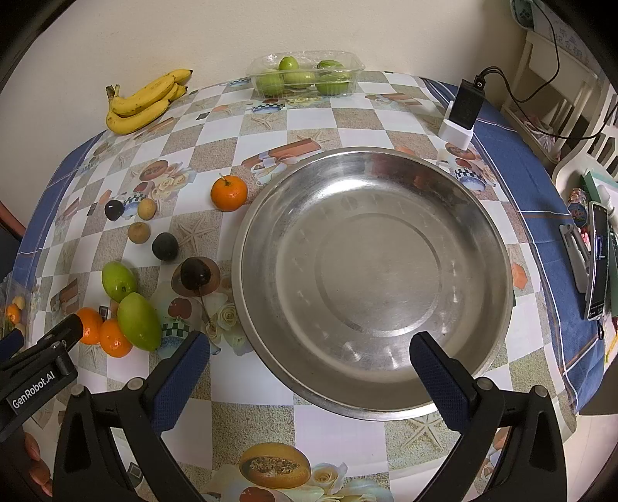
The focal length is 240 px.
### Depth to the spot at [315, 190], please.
0.22 metres, roughly.

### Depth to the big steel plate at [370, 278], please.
0.19 metres, roughly.

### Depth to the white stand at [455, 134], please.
0.25 metres, roughly.

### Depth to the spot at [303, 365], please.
0.15 metres, roughly.

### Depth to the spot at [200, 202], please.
0.24 metres, roughly.

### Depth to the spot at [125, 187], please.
0.26 metres, roughly.

